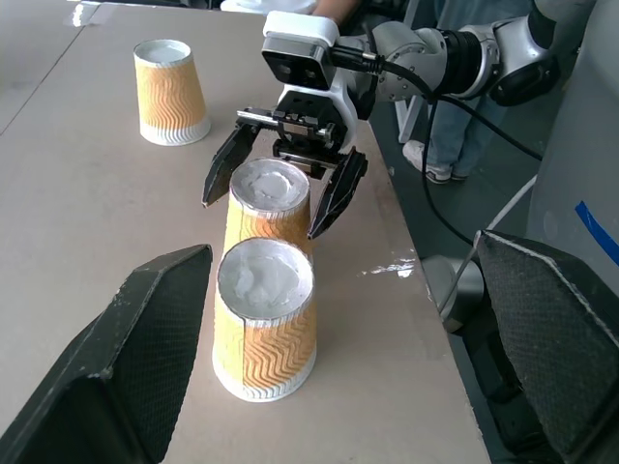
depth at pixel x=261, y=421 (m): 0.23
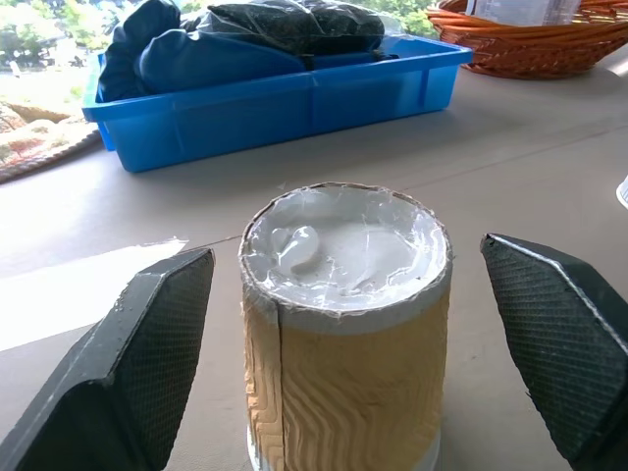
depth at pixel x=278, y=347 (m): 0.08
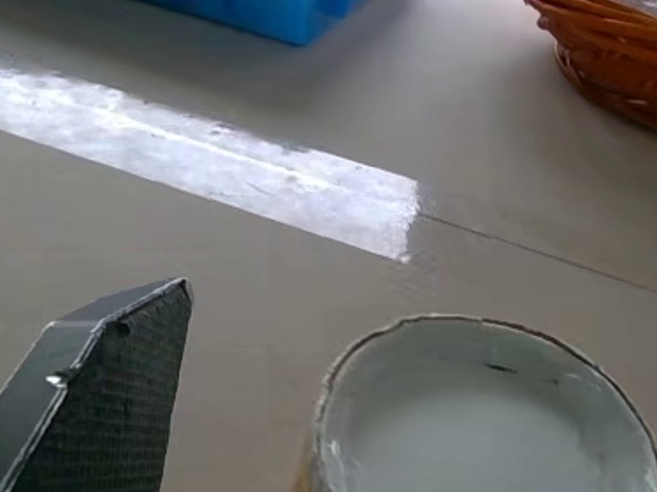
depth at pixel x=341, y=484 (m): 0.10
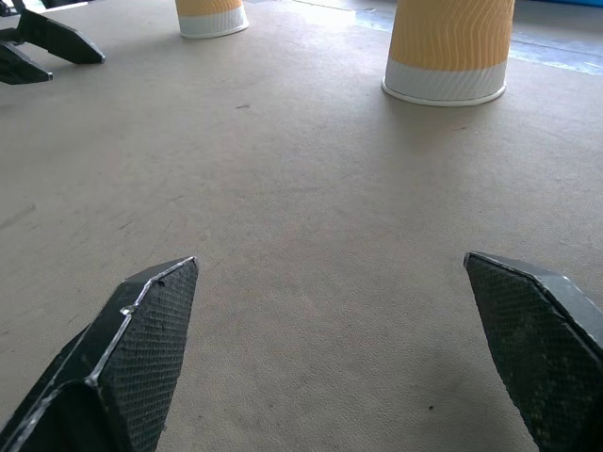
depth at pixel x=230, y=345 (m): 0.11
